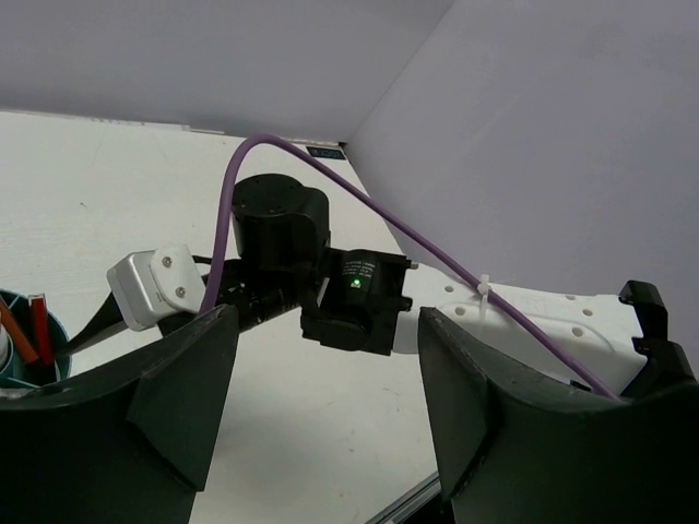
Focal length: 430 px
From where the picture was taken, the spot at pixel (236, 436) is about 525 millimetres away.
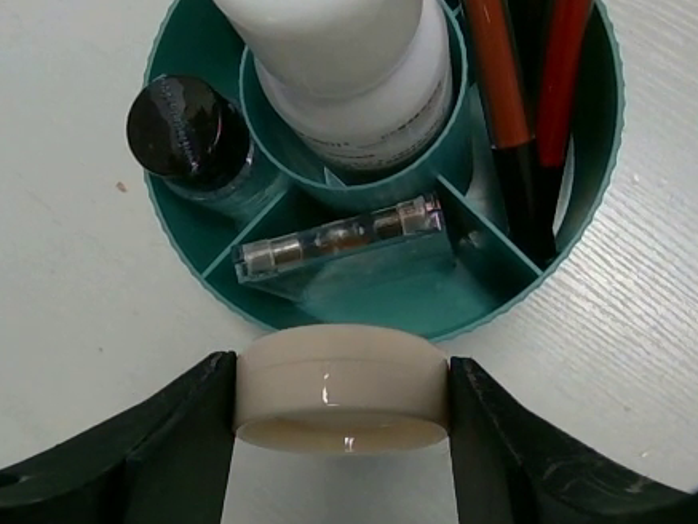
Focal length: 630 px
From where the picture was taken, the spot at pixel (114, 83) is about 317 millimetres away.
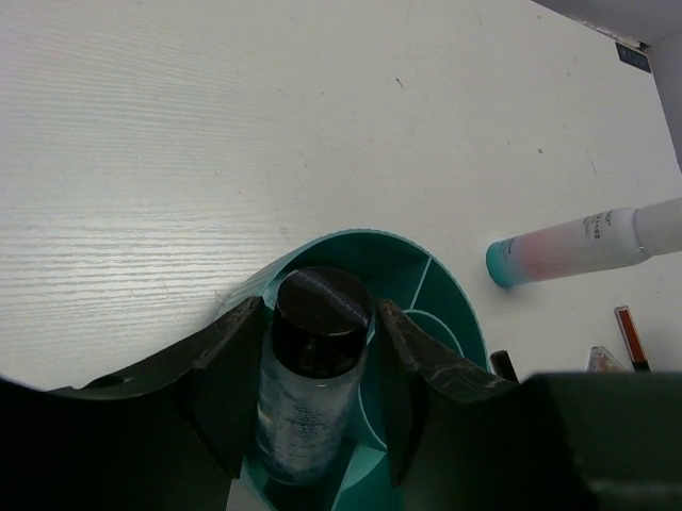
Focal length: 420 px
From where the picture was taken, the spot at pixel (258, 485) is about 162 millimetres away.
